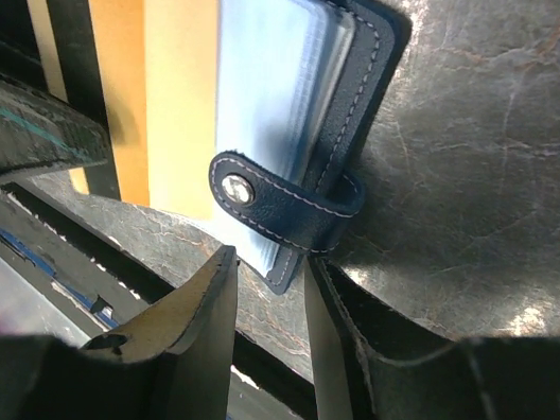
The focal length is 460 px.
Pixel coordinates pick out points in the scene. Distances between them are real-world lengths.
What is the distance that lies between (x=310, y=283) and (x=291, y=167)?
3.2 cm

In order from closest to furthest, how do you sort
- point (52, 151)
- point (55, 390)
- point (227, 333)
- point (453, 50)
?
point (55, 390), point (453, 50), point (227, 333), point (52, 151)

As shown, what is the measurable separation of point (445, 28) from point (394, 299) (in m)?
0.08

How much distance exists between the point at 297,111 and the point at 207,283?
0.05 meters

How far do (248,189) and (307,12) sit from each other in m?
0.04

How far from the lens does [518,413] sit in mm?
31

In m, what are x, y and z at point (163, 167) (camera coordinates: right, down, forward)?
(-0.039, -0.014, 0.153)

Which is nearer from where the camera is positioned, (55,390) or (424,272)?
(55,390)

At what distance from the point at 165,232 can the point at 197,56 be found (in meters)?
0.11

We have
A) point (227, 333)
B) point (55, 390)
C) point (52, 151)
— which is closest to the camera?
point (55, 390)

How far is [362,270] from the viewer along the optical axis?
14.2cm

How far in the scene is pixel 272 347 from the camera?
204 millimetres

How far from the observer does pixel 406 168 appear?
11.4cm

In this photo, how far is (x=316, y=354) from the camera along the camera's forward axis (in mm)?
111

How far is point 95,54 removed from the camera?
0.14 metres

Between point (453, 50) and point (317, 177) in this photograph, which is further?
point (317, 177)

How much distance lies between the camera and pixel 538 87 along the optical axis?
87mm

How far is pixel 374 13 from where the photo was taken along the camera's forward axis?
96 millimetres

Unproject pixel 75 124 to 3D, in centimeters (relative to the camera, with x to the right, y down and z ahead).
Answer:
(-6.0, -2.5, 13.3)

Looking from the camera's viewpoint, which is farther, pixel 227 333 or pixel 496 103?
pixel 227 333

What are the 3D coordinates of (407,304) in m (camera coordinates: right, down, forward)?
(0.038, 0.028, 0.138)

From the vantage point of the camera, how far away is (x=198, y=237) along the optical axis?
19.5 cm
